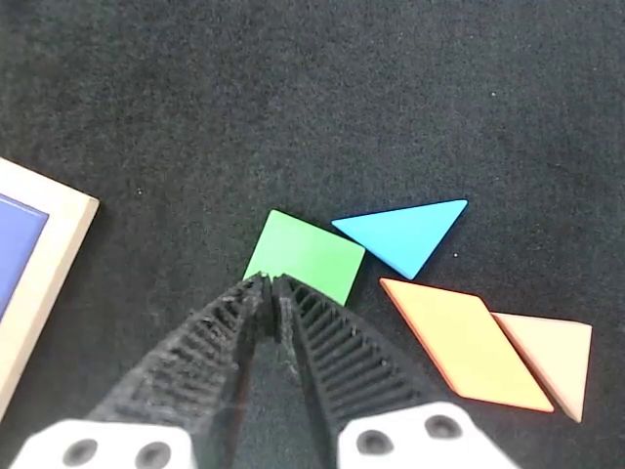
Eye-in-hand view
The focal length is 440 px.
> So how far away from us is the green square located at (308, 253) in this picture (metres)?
0.151
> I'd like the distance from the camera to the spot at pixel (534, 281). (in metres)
0.172
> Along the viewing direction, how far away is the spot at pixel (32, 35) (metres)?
0.170
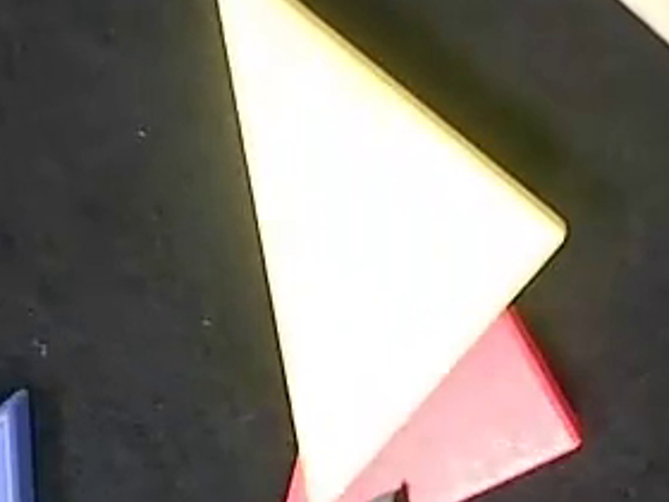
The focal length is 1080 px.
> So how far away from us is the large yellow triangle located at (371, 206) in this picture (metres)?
0.172
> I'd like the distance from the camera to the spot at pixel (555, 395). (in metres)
0.185
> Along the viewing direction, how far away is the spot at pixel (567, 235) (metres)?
0.184
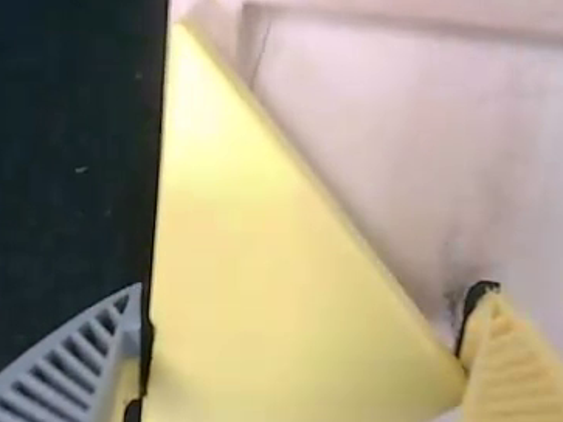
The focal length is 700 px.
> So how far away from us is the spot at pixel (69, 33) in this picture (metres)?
0.099
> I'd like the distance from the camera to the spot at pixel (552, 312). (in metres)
0.132
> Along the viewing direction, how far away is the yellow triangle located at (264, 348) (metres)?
0.113
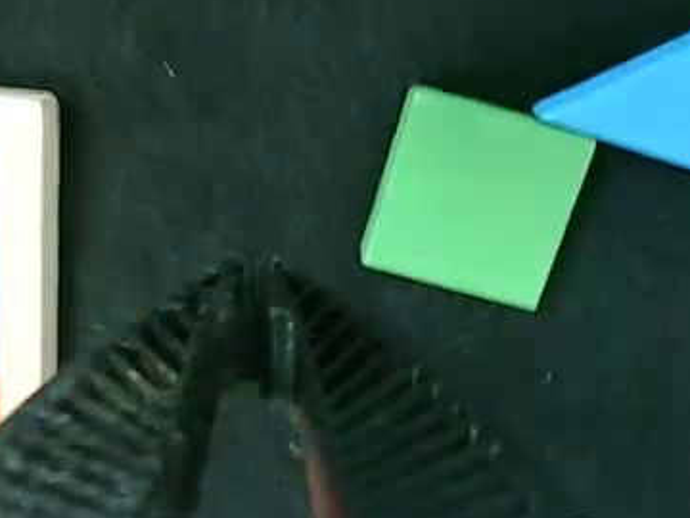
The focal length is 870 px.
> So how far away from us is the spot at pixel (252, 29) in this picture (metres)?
0.166
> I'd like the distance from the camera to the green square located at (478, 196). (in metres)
0.164
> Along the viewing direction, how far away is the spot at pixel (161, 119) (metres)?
0.171
